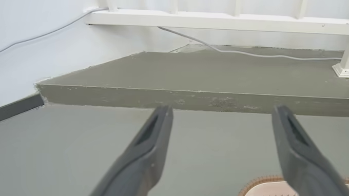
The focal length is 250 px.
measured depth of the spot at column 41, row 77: 840 mm
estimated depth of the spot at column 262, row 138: 679 mm
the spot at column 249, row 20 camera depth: 717 mm
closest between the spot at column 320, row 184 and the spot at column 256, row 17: The spot at column 320, row 184
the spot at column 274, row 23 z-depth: 709 mm
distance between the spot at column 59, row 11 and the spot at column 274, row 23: 621 mm
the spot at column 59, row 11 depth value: 765 mm
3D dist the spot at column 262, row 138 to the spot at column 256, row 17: 357 mm
